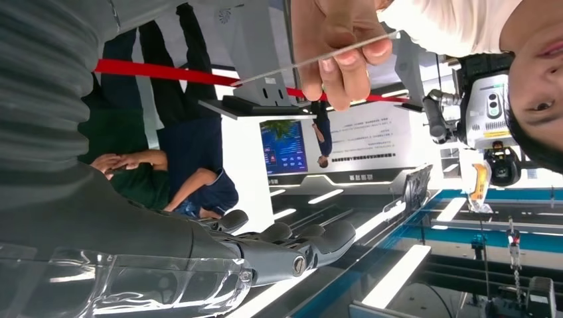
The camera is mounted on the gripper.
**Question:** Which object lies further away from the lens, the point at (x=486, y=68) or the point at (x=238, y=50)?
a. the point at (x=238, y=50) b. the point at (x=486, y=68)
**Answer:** b

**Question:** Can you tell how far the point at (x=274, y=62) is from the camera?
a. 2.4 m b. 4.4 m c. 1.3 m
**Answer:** c

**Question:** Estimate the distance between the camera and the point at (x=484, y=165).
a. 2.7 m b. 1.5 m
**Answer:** b

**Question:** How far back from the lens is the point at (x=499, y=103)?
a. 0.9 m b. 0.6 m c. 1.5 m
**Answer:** c

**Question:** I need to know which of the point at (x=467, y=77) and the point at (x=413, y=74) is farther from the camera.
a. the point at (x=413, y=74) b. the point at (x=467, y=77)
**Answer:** a

